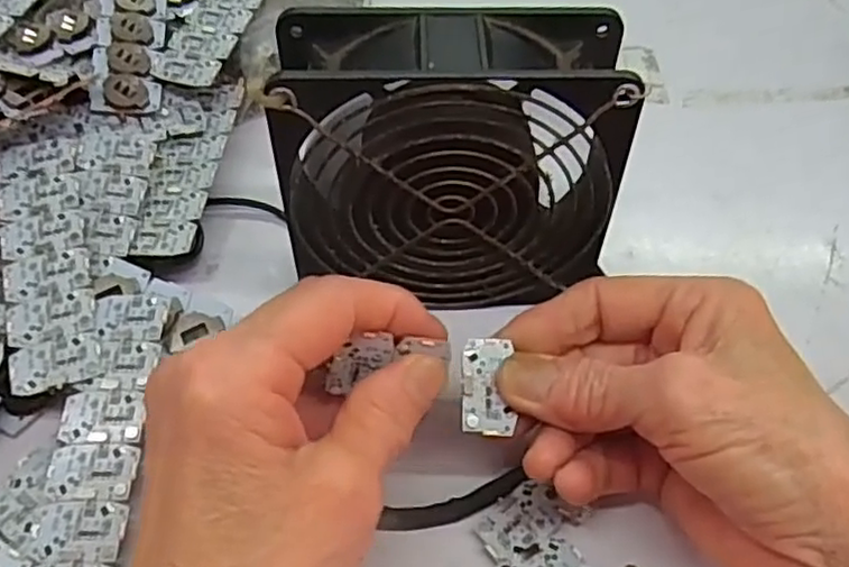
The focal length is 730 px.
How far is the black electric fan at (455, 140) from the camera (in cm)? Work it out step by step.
Edges: (264, 109), (643, 109)
Physical size ≈ 14.2 cm
Size in the image = 643 - 264 = 379 px
Depth = focal length · physical size / size in the image = 730 · 14.2 / 379 = 27.4 cm
